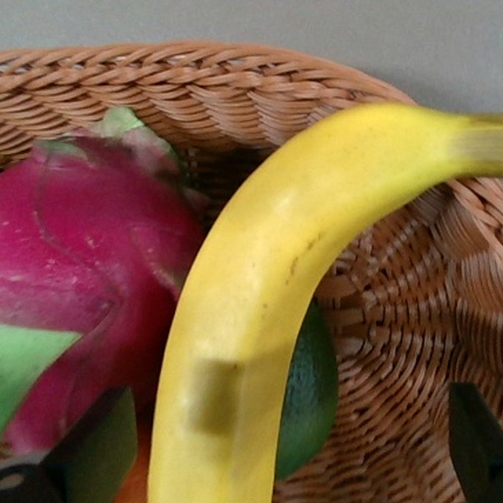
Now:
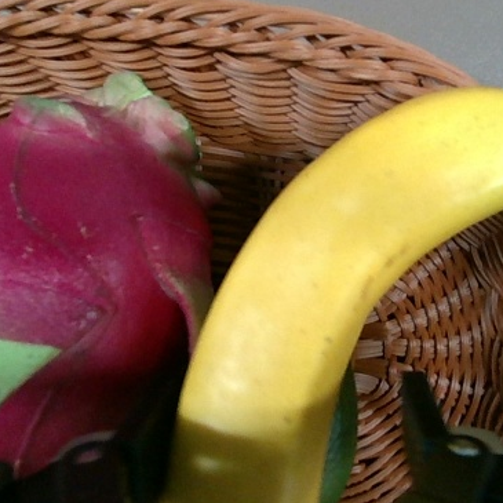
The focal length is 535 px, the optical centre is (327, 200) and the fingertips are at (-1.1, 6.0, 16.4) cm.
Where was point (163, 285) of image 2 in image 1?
[158, 279]
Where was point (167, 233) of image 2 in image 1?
[158, 238]
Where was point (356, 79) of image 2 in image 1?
[299, 98]
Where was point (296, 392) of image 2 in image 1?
[242, 346]
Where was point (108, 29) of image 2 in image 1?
[100, 77]
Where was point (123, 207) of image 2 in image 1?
[121, 221]
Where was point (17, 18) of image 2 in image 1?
[29, 75]
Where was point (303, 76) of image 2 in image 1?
[260, 98]
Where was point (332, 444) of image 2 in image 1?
[303, 396]
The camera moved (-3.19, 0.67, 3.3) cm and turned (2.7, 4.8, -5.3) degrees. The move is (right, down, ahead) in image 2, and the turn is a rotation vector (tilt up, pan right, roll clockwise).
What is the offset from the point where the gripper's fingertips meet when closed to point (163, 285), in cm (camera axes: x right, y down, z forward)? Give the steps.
Match in image 1: (158, 279)
Lens distortion: small
Without the rotation = (158, 279) rotated by (-2.7, -4.8, 5.3) degrees = (98, 289)
Parallax in x = 98 - 163 = -65 px
Pixels from centre = 98 - 327 = -229 px
Depth = (focal length * move right - pixels from centre * move ahead) / parallax = (535 * (-3.19) - (-229) * 3.3) / (-65) = (-1706.65 - (-755.7)) / (-65) = -950.95 / (-65) = 14.6 cm
Right of the camera = (x - centre x) * depth / focal length = (163 - 327) * 14.6 / 535 = -4.5 cm
Down from the camera = (y - centre y) * depth / focal length = (285 - 200) * 14.6 / 535 = 2.3 cm
Offset = (right, down, depth) - fingertips = (-4.5, 2.3, 14.6) - (-1.1, 6.0, 16.4) = (-3.4, -3.7, -1.8) cm
Between the fingers? no
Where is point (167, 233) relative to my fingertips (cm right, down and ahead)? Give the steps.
Match in image 1: (158, 238)
Lens distortion: small
Without the rotation = (158, 238) rotated by (-2.7, -4.8, 5.3) degrees = (102, 247)
Parallax in x = 102 - 167 = -65 px
Pixels from centre = 102 - 327 = -225 px
Depth = (focal length * move right - pixels from centre * move ahead) / parallax = (535 * (-3.19) - (-225) * 3.3) / (-65) = (-1706.65 - (-742.5)) / (-65) = -964.15 / (-65) = 14.8 cm
Right of the camera = (x - centre x) * depth / focal length = (167 - 327) * 14.8 / 535 = -4.4 cm
Down from the camera = (y - centre y) * depth / focal length = (233 - 200) * 14.8 / 535 = 0.9 cm
Offset = (right, down, depth) - fingertips = (-4.4, 0.9, 14.8) - (-1.1, 6.0, 16.4) = (-3.3, -5.1, -1.6) cm
Between the fingers? no
